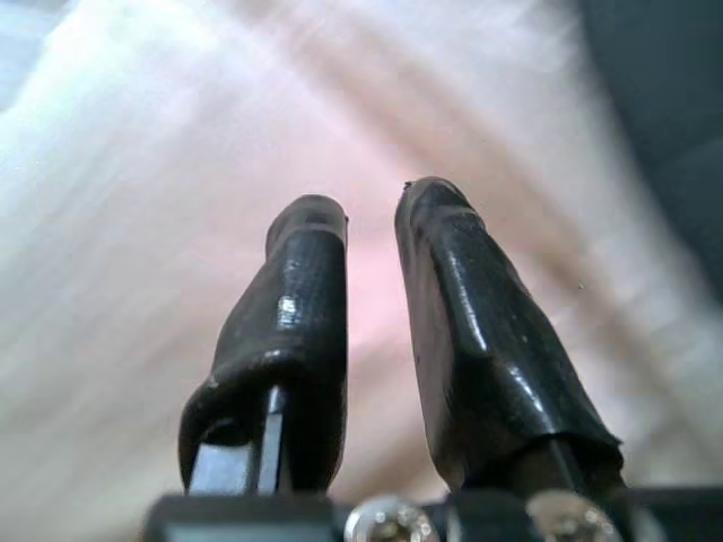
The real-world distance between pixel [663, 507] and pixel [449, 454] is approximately 27 millimeters.
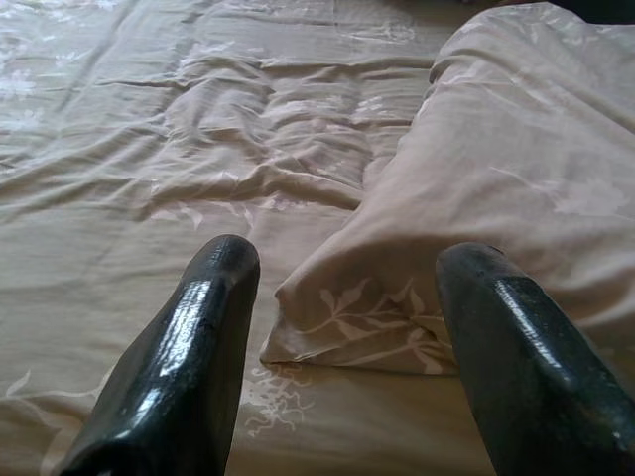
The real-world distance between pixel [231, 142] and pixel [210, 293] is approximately 490 millimeters.
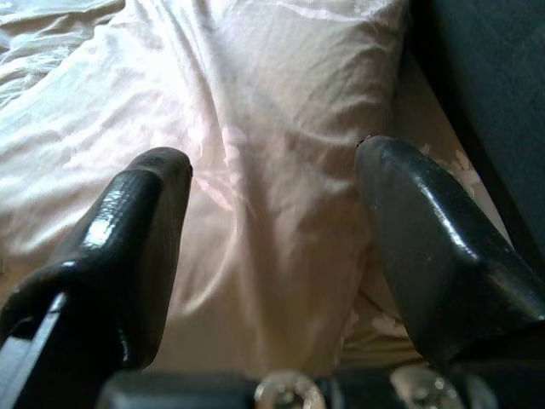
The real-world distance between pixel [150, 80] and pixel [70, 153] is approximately 91 millimeters.
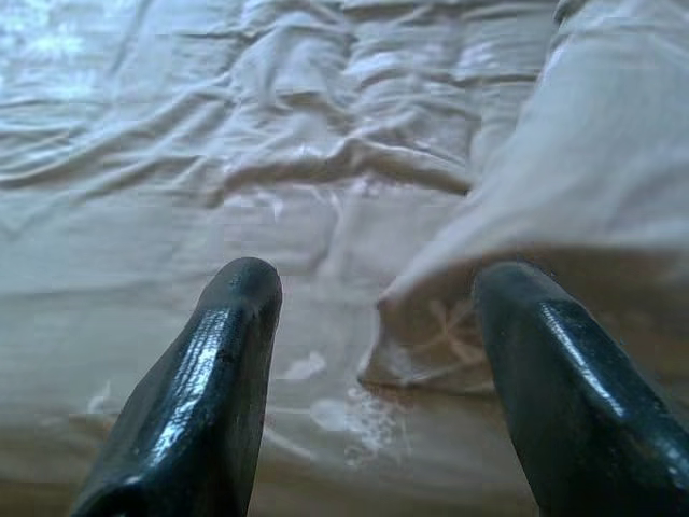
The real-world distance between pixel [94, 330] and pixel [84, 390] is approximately 48 millimeters.
